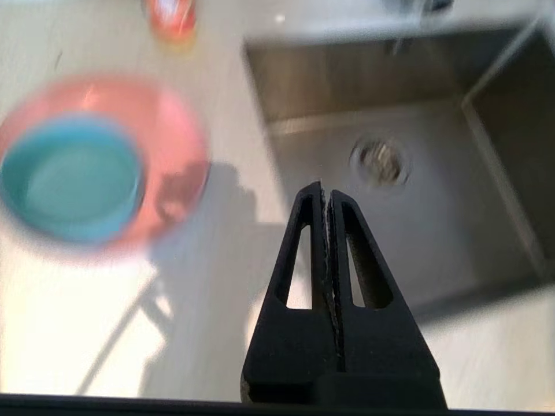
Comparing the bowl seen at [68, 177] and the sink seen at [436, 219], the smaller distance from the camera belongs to the bowl.
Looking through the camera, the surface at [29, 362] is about 32.5 centimeters away.
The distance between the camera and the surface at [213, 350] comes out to 34.8 centimeters.
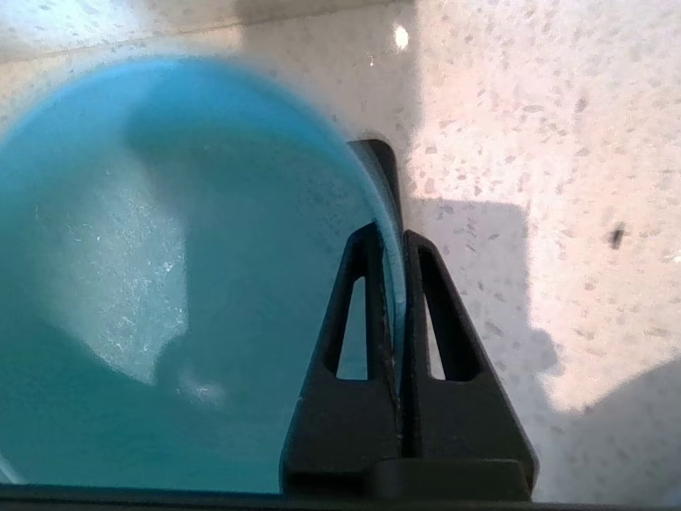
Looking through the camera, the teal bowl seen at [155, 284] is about 17.6 centimeters away.
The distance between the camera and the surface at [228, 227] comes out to 17.4 centimeters.
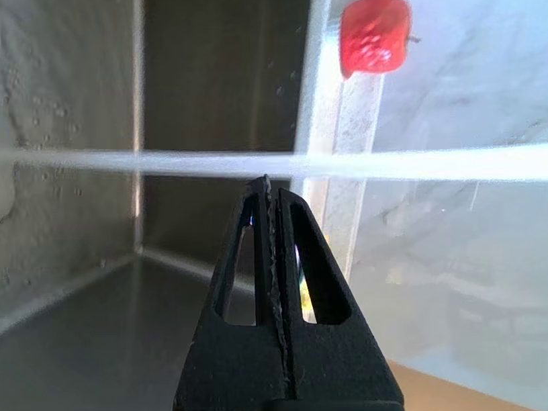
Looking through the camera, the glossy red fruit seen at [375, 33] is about 46.8 centimeters away.
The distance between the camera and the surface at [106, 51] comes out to 47.9 centimeters.
